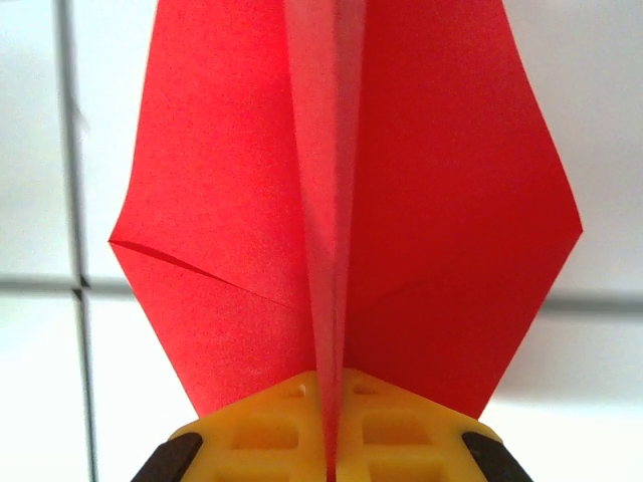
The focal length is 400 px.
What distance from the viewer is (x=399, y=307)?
8.8 centimetres

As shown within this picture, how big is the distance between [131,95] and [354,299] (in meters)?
0.094

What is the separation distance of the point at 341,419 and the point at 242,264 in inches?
1.71

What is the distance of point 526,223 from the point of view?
88 mm

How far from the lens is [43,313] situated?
13.7cm

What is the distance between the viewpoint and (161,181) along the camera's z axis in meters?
0.093

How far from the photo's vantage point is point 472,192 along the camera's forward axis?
0.286 ft

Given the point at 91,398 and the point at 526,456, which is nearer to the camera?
the point at 526,456

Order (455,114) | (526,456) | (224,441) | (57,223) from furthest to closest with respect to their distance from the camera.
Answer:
(57,223)
(526,456)
(455,114)
(224,441)

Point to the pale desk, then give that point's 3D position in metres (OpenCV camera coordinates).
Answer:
(40, 351), at (-0.099, 0.038, 0.138)

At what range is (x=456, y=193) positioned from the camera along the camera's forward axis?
0.087 metres

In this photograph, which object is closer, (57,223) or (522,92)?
(522,92)

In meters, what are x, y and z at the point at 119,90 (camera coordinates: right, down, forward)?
(-0.063, -0.048, 0.123)

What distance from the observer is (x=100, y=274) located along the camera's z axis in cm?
13.0

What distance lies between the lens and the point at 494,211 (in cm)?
8.8

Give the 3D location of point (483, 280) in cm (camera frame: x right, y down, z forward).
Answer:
(3.6, 0.8, 8.8)

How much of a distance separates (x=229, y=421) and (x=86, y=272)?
0.299ft

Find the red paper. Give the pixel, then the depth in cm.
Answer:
(432, 201), 8.7 cm
